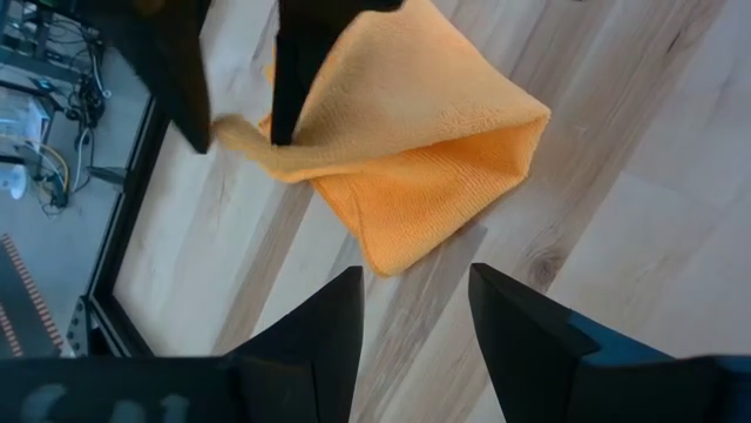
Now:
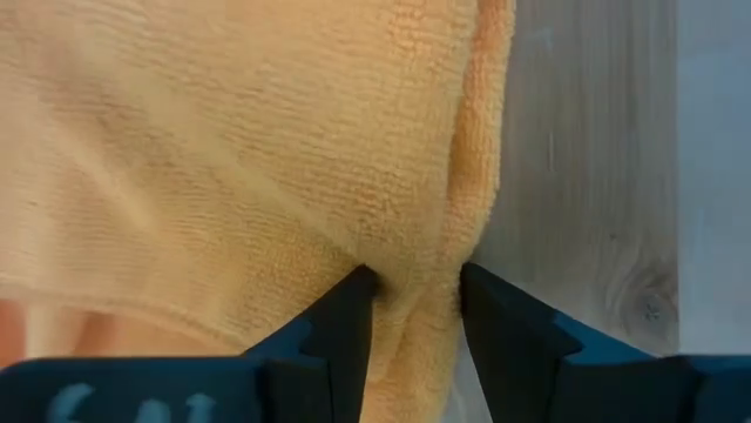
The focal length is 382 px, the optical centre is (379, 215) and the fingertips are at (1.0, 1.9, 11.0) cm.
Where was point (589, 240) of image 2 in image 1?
[540, 225]
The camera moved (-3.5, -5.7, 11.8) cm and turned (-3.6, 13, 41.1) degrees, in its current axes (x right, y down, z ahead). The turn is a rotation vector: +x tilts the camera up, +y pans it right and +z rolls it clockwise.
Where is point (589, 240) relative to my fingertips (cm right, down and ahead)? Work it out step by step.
In image 1: (540, 225)
Lens distortion: small
Corrected for the turn = (540, 225) rotated by (3.6, -13, -41.1) degrees = (414, 129)
Parallax in x = 414 − 589 = -175 px
Pixels from centre = 414 − 379 = 35 px
Depth = (focal length × move right − pixels from centre × move ahead) ÷ parallax = (382 × (-3.5) − 35 × 11.8) ÷ (-175) = (-1337 − 413) ÷ (-175) = -1750 ÷ (-175) = 10.0 cm
Right of the camera = (x − centre x) × depth ÷ focal length = (589 − 379) × 10.0 ÷ 382 = 5.5 cm
Down from the camera = (y − centre y) × depth ÷ focal length = (240 − 215) × 10.0 ÷ 382 = 0.7 cm
Offset = (right, down, depth) − fingertips = (5.5, 0.7, 10.0) − (1.0, 1.9, 11.0) = (4.5, -1.2, -1.0) cm
Between the fingers? maybe
